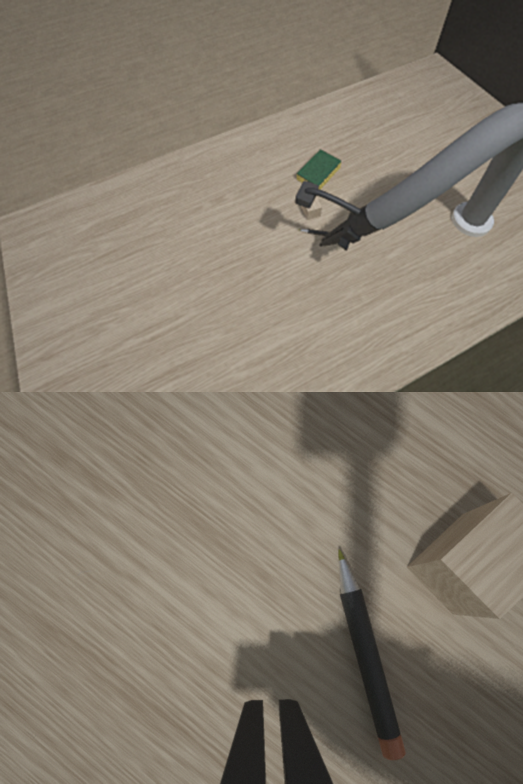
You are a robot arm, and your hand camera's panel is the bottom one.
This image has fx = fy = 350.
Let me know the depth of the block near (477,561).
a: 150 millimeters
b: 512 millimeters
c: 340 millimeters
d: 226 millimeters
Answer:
a
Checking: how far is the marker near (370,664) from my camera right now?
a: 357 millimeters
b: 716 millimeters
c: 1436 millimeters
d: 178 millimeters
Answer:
d
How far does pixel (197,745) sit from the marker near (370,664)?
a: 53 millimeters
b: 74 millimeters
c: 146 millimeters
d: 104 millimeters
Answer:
d
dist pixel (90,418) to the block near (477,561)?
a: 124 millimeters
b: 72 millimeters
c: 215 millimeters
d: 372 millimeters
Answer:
c
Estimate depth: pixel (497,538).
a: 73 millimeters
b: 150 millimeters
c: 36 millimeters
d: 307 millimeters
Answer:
b
